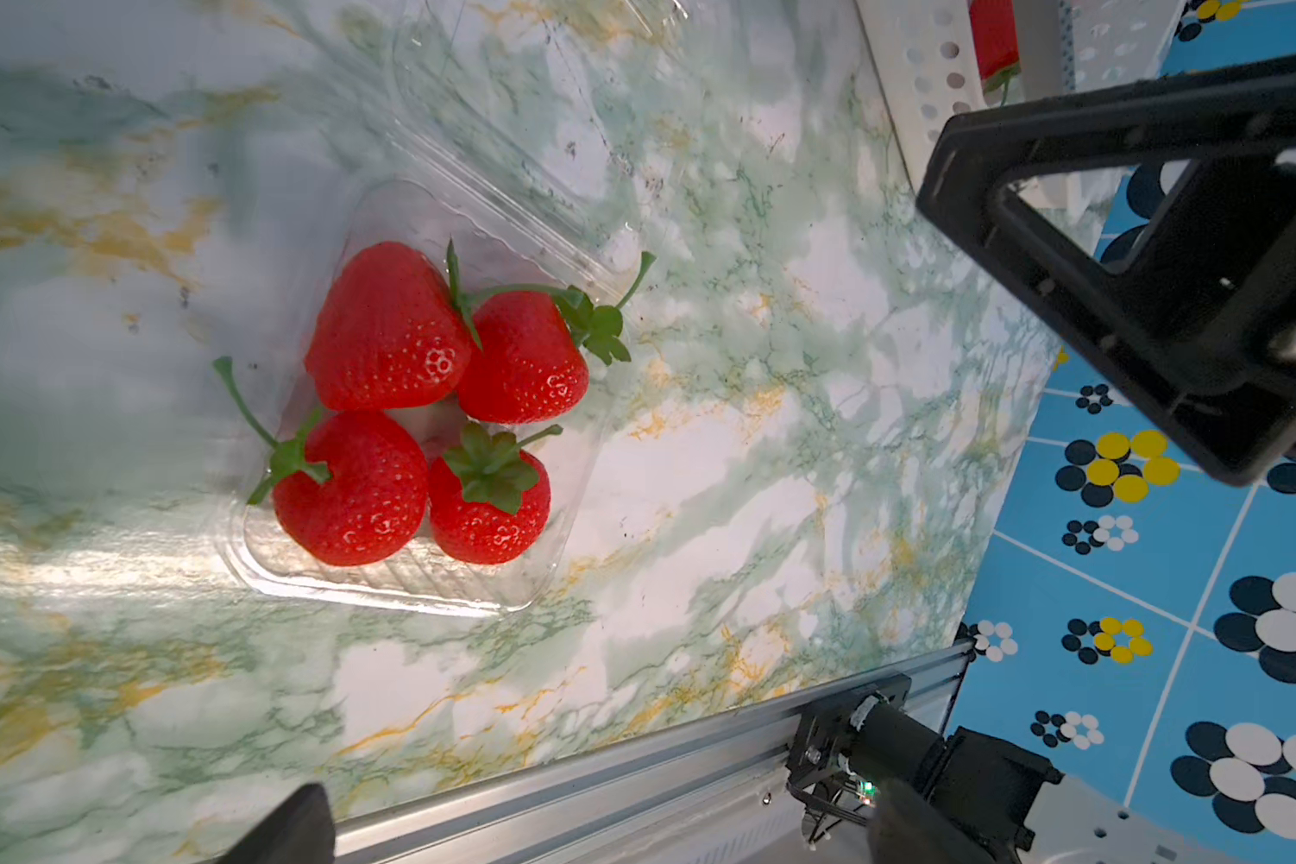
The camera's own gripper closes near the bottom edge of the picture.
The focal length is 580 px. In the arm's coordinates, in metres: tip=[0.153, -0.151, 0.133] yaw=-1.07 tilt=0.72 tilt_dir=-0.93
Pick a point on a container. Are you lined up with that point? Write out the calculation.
Container: at (398, 589)
Spot straight below the gripper: (359, 573)
Offset right in the image ≈ 0.018 m
Offset up in the image ≈ -0.022 m
Image right, in the arm's axes = (cos(yaw), sin(yaw)) = (cos(-1.07), sin(-1.07)) = (0.480, -0.877)
Image up, in the arm's axes = (-sin(yaw), cos(yaw)) = (0.877, 0.480)
Move = offset right × image right + offset up × image up = 0.018 × (0.480, -0.877) + (-0.022) × (0.877, 0.480) = (-0.011, -0.026) m
Target = tip + move = (0.153, -0.151) + (-0.011, -0.026) = (0.142, -0.177) m
Length of the move = √((-0.011)² + (-0.026)²) = 0.028 m
Lined up (within 0.02 m)? 0.028 ≥ 0.02, so no
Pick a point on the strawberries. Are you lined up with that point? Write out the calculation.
Strawberries: at (388, 332)
Spot straight below the gripper: (359, 573)
Offset right in the image ≈ 0.016 m
Offset up in the image ≈ 0.062 m
Image right, in the arm's axes = (cos(yaw), sin(yaw)) = (cos(-1.07), sin(-1.07)) = (0.480, -0.877)
Image up, in the arm's axes = (-sin(yaw), cos(yaw)) = (0.877, 0.480)
Move = offset right × image right + offset up × image up = 0.016 × (0.480, -0.877) + 0.062 × (0.877, 0.480) = (0.062, 0.016) m
Target = tip + move = (0.153, -0.151) + (0.062, 0.016) = (0.215, -0.135) m
Length of the move = √(0.062² + 0.016²) = 0.064 m
Lined up (within 0.02 m)? 0.064 ≥ 0.02, so no
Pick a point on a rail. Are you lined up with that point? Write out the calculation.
Rail: at (541, 806)
Spot straight below the gripper: (359, 573)
Offset right in the image ≈ 0.073 m
Offset up in the image ≈ -0.156 m
Image right, in the arm's axes = (cos(yaw), sin(yaw)) = (cos(-1.07), sin(-1.07)) = (0.480, -0.877)
Image up, in the arm's axes = (-sin(yaw), cos(yaw)) = (0.877, 0.480)
Move = offset right × image right + offset up × image up = 0.073 × (0.480, -0.877) + (-0.156) × (0.877, 0.480) = (-0.102, -0.139) m
Target = tip + move = (0.153, -0.151) + (-0.102, -0.139) = (0.051, -0.290) m
Length of the move = √((-0.102)² + (-0.139)²) = 0.172 m
Lined up (within 0.02 m)? 0.172 ≥ 0.02, so no
